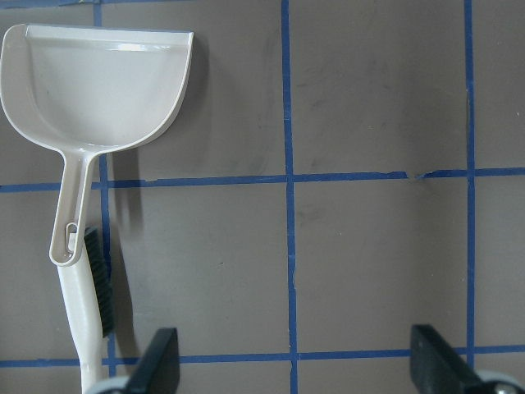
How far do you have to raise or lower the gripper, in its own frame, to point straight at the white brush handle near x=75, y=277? down 6.4 centimetres
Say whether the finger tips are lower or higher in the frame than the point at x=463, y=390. higher
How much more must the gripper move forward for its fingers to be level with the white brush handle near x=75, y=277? 28.8 centimetres
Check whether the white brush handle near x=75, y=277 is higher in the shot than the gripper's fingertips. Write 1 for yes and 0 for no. 1
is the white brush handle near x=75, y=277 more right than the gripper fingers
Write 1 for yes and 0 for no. 0
